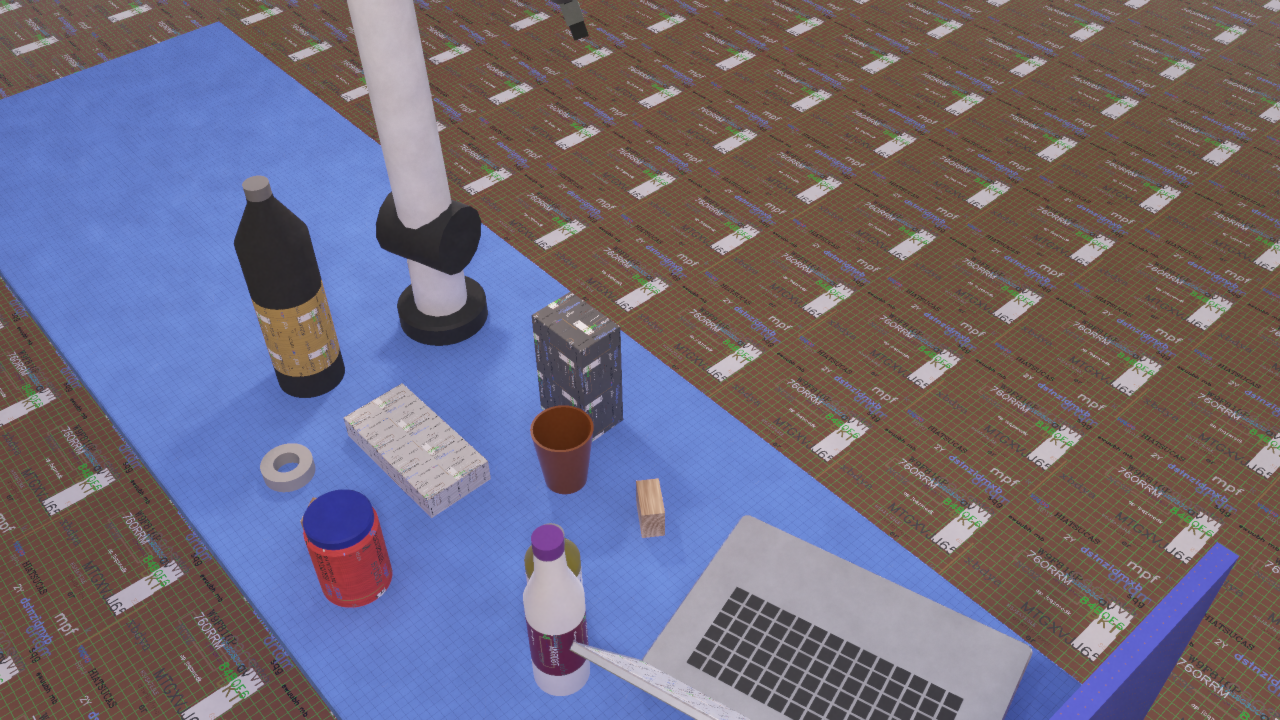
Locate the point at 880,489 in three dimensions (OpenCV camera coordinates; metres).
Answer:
(0.491, 0.265, 2.358)

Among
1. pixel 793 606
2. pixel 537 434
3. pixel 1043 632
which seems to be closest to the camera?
pixel 793 606

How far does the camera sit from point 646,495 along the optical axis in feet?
4.383

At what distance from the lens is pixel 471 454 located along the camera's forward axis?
1.394 m

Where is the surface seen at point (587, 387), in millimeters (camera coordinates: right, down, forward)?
(-63, 33, 1382)

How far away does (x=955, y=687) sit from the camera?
118.9 centimetres

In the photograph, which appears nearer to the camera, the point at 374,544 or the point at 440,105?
the point at 374,544

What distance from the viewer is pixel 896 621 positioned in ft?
4.090

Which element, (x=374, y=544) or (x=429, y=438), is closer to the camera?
(x=374, y=544)

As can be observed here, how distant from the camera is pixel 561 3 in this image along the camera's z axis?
61.41 inches

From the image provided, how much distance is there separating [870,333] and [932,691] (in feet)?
5.179

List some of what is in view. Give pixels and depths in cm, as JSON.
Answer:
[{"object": "laptop", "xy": [817, 643], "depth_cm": 122.8}, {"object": "bottle", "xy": [555, 616], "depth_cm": 110.2}]

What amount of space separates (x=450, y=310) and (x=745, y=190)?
166.8cm

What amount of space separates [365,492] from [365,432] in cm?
7.5

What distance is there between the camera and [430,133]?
1385 millimetres

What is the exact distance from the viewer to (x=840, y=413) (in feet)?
8.239

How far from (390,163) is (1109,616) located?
1.555 meters

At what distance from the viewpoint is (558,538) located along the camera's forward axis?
1060 mm
